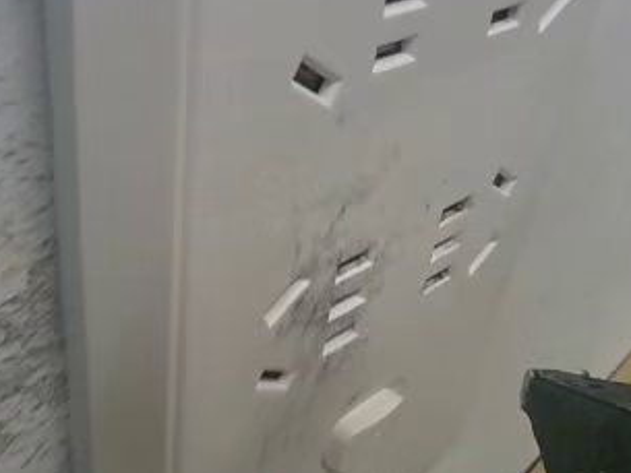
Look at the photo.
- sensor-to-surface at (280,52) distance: 0.093 meters.
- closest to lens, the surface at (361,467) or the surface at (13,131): The surface at (13,131).
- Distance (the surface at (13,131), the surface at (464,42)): 0.064 meters.
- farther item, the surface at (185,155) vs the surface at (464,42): The surface at (464,42).
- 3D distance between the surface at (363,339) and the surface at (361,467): 0.034 meters.
